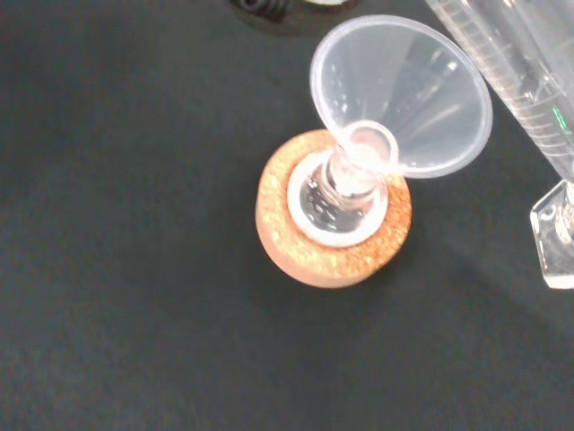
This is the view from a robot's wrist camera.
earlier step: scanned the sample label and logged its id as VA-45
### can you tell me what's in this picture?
a clear glass flask sits in a cork ring on a dark surface, with a plastic funnel at its neck and a graduated cylinder lying off to the right.

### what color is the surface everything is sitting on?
the surface is a dark, blackish grey.

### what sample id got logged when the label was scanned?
it was VA-45

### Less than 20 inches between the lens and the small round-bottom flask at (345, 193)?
yep

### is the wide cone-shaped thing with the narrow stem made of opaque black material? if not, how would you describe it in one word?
translucent

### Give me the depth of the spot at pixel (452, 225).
12.4 inches

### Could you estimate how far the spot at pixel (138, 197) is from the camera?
11.7 inches

